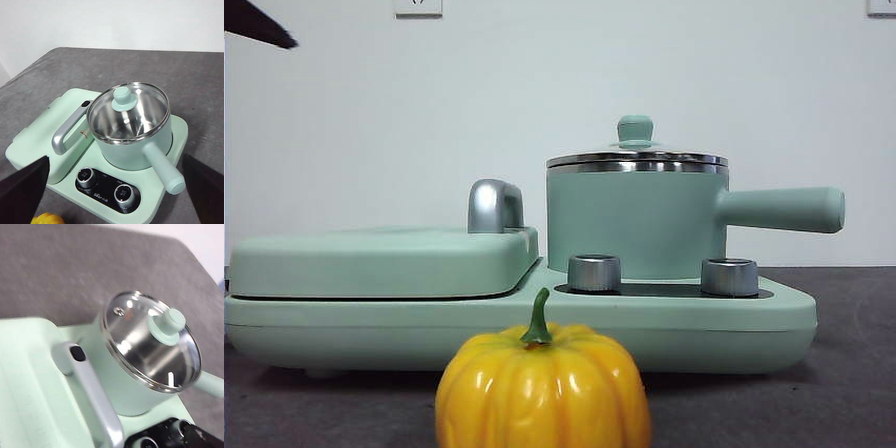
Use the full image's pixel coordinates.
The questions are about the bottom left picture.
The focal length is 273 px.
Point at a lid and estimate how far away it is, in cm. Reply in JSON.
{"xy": [151, 338], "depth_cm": 33.7}
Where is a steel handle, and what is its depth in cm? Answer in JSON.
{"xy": [91, 398], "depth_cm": 28.7}
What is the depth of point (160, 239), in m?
0.925
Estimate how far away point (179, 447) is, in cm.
39.7
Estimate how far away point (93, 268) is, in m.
0.645
